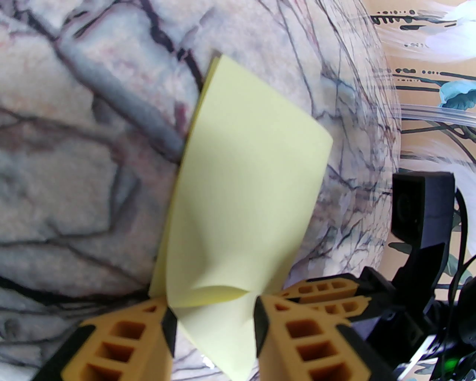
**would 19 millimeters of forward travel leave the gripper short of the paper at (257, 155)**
Yes.

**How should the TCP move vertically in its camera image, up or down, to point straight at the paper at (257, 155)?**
Up.

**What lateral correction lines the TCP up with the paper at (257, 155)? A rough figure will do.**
26 millimeters to the right.

